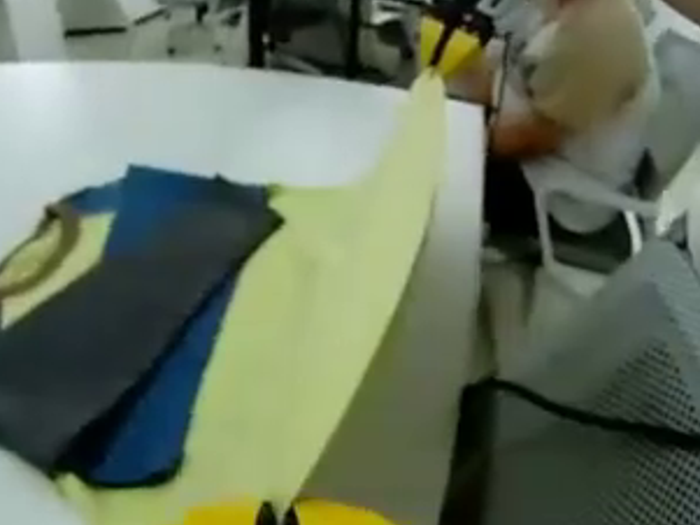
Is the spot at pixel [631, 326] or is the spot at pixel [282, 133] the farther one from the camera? spot at pixel [282, 133]
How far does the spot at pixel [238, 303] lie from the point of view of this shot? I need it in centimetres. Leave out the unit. 35.8
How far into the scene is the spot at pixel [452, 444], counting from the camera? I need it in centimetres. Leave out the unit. 28.7
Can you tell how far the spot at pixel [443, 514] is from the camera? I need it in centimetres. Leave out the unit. 25.8
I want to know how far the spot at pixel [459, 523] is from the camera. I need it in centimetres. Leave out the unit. 25.4
